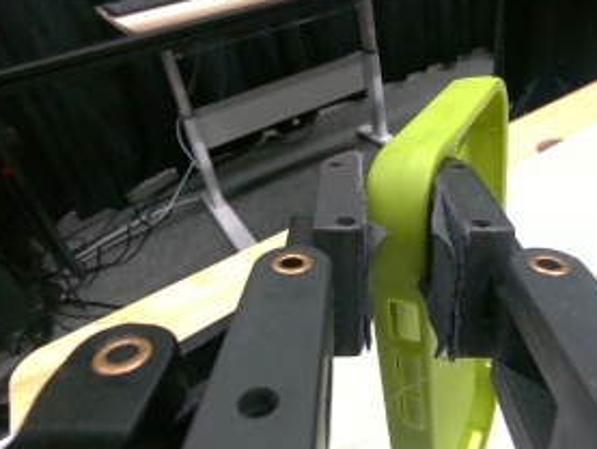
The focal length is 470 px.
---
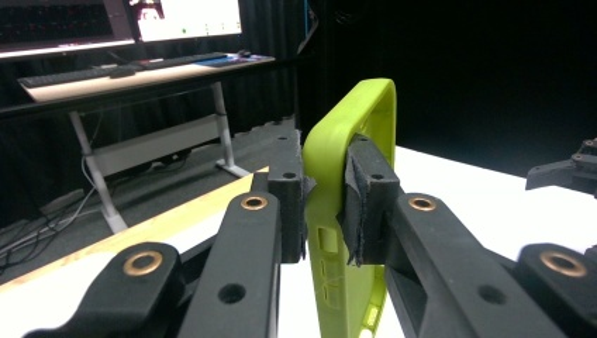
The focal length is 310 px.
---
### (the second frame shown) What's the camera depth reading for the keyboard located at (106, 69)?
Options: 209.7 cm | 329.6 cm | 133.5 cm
133.5 cm

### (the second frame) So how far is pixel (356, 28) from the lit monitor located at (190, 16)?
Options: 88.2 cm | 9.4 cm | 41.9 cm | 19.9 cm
88.2 cm

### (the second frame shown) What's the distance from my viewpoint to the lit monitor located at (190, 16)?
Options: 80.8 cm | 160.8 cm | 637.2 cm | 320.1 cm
160.8 cm

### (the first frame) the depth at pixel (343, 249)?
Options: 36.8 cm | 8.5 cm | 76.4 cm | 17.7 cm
8.5 cm

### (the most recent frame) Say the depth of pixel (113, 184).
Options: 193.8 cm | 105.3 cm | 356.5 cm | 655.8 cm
193.8 cm

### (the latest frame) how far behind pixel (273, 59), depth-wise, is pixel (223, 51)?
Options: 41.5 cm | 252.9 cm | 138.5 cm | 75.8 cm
75.8 cm

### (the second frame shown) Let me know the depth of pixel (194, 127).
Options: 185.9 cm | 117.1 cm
185.9 cm

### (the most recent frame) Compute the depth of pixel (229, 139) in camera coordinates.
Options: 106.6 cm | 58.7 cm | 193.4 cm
193.4 cm

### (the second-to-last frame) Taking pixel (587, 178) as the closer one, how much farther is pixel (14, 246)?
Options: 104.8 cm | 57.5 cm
104.8 cm

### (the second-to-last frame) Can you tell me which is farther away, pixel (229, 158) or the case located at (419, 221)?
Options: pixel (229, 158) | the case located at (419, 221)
pixel (229, 158)

